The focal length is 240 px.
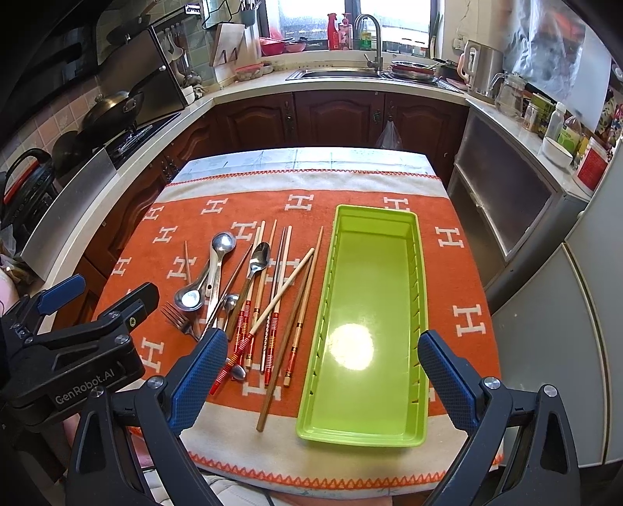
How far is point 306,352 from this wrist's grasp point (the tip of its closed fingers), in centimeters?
15.0

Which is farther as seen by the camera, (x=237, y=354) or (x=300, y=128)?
(x=300, y=128)

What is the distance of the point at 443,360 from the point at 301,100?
1013 millimetres

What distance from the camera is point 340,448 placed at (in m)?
0.197

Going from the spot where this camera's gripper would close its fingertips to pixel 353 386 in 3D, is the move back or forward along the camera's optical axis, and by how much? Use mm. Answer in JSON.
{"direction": "forward", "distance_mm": 108}

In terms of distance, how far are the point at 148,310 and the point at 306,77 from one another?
1142 mm

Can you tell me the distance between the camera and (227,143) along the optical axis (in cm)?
94.0

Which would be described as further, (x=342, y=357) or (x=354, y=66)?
(x=354, y=66)

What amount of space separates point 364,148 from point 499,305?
29.47 inches

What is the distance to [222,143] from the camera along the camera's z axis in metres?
0.931

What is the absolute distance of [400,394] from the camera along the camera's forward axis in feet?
0.744

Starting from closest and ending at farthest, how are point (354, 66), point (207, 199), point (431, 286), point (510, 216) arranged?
point (431, 286) < point (207, 199) < point (510, 216) < point (354, 66)

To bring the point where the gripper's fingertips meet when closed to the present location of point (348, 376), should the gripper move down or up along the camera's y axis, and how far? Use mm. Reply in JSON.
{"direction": "down", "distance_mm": 83}

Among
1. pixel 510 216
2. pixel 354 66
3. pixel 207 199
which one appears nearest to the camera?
pixel 207 199

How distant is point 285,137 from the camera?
92.8 cm

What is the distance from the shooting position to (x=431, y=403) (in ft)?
0.712

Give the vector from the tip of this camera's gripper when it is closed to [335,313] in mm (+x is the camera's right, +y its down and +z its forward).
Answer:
(16, 20, 160)

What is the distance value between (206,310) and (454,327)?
0.335 meters

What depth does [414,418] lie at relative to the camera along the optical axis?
0.193 m

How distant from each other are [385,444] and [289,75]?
52.53 inches

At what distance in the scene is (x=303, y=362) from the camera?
0.847 ft

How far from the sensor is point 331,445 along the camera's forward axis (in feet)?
0.657

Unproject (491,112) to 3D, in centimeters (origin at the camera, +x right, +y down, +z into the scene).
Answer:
(64.8, -59.4, 58.8)

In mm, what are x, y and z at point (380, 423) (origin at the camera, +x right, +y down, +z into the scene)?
(62, 166, 210)

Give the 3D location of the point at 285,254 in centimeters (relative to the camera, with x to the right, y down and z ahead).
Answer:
(-5.3, -1.9, 34.6)

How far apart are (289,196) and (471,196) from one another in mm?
733

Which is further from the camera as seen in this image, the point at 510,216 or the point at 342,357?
the point at 510,216
